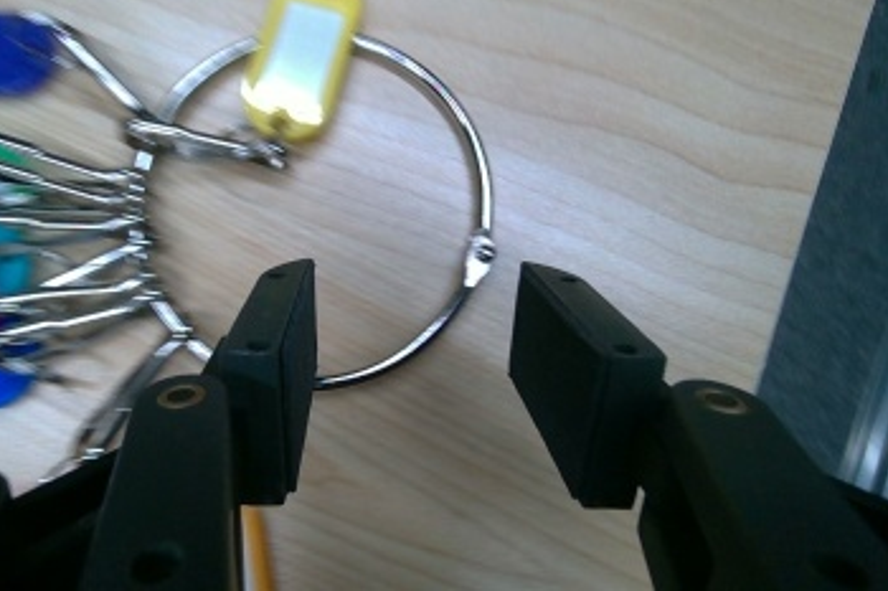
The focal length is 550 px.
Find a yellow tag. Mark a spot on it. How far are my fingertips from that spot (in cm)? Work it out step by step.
Where the fingertips would meet: at (413, 318), depth ≈ 11.2 cm
Yellow tag: at (293, 77), depth ≈ 13.0 cm
Forward = object depth - fingertip depth = 13.0 - 11.2 = 1.8 cm
Right of the fingertips ≈ -2.7 cm
Down from the fingertips ≈ -5.6 cm
Total distance = sqrt(forward^2 + right^2 + down^2) = sqrt(1.8^2 + (-2.7)^2 + (-5.6)^2) = 6.5 cm
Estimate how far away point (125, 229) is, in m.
0.123
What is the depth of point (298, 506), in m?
0.124
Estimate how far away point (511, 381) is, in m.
0.131
